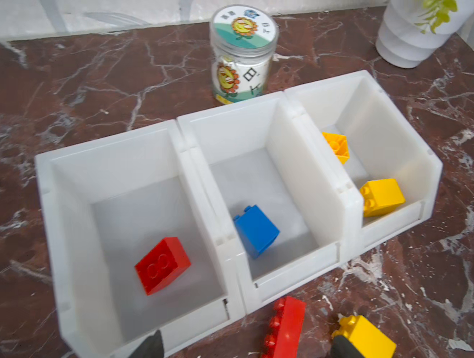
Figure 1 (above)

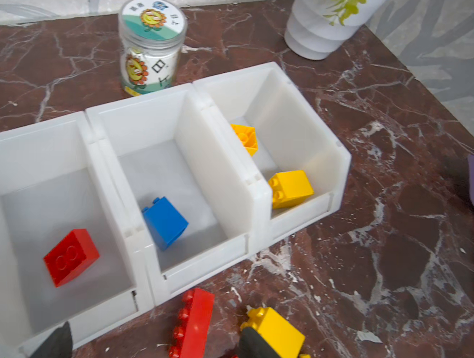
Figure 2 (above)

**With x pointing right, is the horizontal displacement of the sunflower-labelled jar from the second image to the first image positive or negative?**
positive

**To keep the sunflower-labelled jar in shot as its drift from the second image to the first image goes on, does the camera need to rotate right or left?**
right

